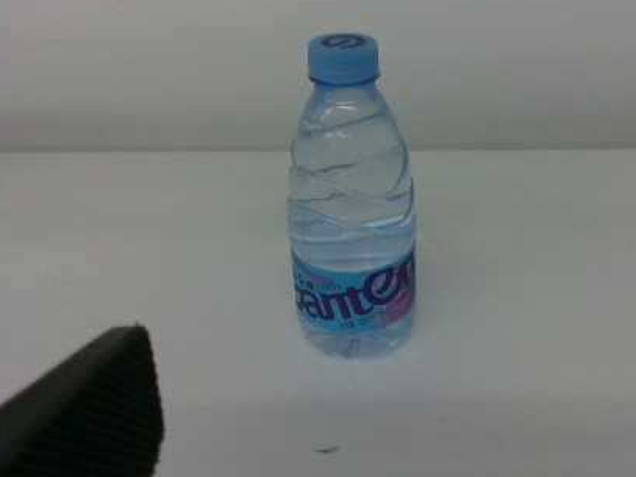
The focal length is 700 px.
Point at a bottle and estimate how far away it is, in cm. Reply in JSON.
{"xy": [352, 219], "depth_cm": 31.8}
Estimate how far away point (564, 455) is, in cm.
31.8
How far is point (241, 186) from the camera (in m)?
0.539
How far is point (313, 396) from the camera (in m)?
0.349
